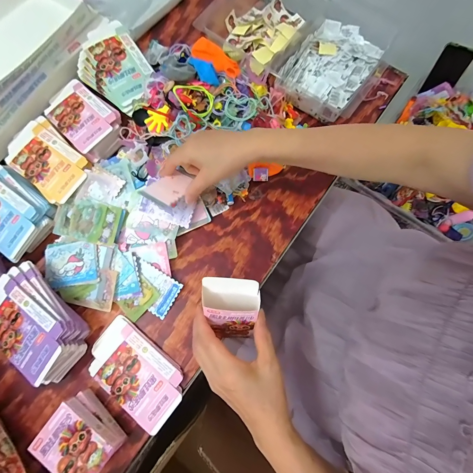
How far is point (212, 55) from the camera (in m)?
0.44
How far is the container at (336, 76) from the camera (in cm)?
49.1
